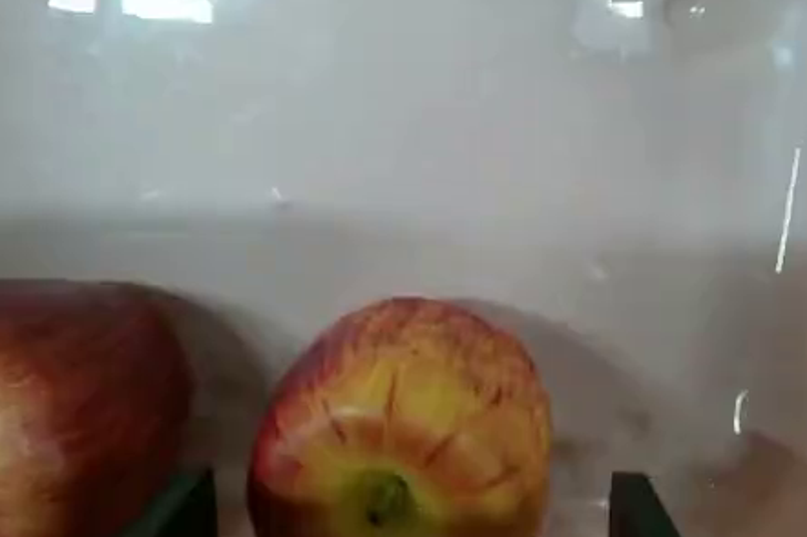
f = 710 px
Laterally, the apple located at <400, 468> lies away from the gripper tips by 2 mm left.
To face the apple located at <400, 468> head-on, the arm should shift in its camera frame up.
